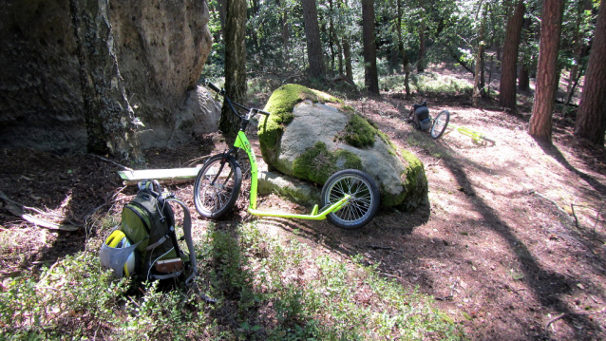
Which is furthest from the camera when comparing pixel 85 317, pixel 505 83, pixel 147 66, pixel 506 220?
pixel 505 83

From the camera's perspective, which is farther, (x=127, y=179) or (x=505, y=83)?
(x=505, y=83)

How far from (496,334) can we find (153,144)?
606 cm

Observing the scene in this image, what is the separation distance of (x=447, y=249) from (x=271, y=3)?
1393cm

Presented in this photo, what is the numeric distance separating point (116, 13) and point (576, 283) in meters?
7.84

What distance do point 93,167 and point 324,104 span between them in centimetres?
339

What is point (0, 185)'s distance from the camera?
3836mm

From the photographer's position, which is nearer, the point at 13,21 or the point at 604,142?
the point at 13,21

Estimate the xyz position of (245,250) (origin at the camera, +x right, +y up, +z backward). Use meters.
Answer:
(-0.58, -0.81, -3.46)

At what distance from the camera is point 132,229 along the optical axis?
276 cm

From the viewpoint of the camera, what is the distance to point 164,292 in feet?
9.30

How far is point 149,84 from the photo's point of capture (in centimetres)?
646

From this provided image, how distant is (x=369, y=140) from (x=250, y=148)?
173 centimetres

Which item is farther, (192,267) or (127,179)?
(127,179)

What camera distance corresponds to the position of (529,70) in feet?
51.4

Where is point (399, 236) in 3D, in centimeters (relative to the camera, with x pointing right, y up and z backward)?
(124, -84, -437)

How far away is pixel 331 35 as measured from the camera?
15.2 m

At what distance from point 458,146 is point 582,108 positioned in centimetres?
436

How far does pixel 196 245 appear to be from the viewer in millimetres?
3492

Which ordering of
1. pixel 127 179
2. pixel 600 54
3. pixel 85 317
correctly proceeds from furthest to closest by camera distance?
pixel 600 54 > pixel 127 179 > pixel 85 317

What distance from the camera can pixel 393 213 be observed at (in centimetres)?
472

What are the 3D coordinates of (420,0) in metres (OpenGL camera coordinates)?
(4.50, 6.52, -13.06)

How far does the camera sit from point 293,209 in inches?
179
